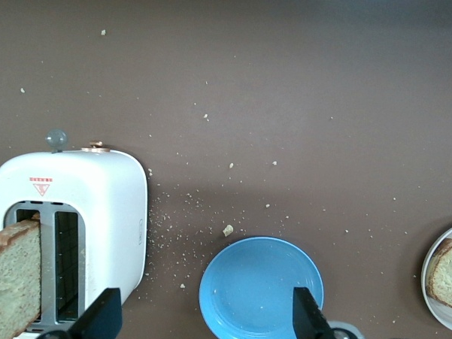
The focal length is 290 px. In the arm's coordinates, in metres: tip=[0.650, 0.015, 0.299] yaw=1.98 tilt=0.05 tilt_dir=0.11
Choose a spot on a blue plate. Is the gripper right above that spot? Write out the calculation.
Blue plate: at (248, 283)
Going straight down, the gripper lands at: (223, 196)
Gap right in the image ≈ 0.038 m
Gap up in the image ≈ -0.144 m
Image right, in the arm's axes = (cos(yaw), sin(yaw)) = (cos(1.98), sin(1.98)) = (-0.398, 0.917)
Image up, in the arm's axes = (-sin(yaw), cos(yaw)) = (-0.917, -0.398)
Move = gap right × image right + gap up × image up = 0.038 × (-0.398, 0.917) + (-0.144) × (-0.917, -0.398) = (0.117, 0.092) m
New position = tip + move = (0.650, 0.015) + (0.117, 0.092) = (0.767, 0.107) m
Distance to move = √(0.117² + 0.092²) = 0.149 m
Lined up (within 0.02 m)? 0.149 ≥ 0.02, so no
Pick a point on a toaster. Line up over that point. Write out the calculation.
Toaster: at (87, 192)
Going straight down, the gripper lands at: (223, 196)
Gap right in the image ≈ -0.138 m
Gap up in the image ≈ 0.037 m
Image right, in the arm's axes = (cos(yaw), sin(yaw)) = (cos(1.98), sin(1.98)) = (-0.398, 0.917)
Image up, in the arm's axes = (-sin(yaw), cos(yaw)) = (-0.917, -0.398)
Move = gap right × image right + gap up × image up = -0.138 × (-0.398, 0.917) + 0.037 × (-0.917, -0.398) = (0.021, -0.141) m
New position = tip + move = (0.650, 0.015) + (0.021, -0.141) = (0.671, -0.126) m
Distance to move = √(0.021² + (-0.141)²) = 0.143 m
Lined up before moving (within 0.02 m)? 0.143 ≥ 0.02, so no
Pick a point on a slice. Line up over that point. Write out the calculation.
Slice: at (12, 257)
Going straight down, the gripper lands at: (223, 196)
Gap right in the image ≈ -0.196 m
Gap up in the image ≈ -0.020 m
Image right, in the arm's axes = (cos(yaw), sin(yaw)) = (cos(1.98), sin(1.98)) = (-0.398, 0.917)
Image up, in the arm's axes = (-sin(yaw), cos(yaw)) = (-0.917, -0.398)
Move = gap right × image right + gap up × image up = -0.196 × (-0.398, 0.917) + (-0.020) × (-0.917, -0.398) = (0.096, -0.172) m
New position = tip + move = (0.650, 0.015) + (0.096, -0.172) = (0.746, -0.157) m
Distance to move = √(0.096² + (-0.172)²) = 0.197 m
Lined up before moving (within 0.02 m)? 0.197 ≥ 0.02, so no
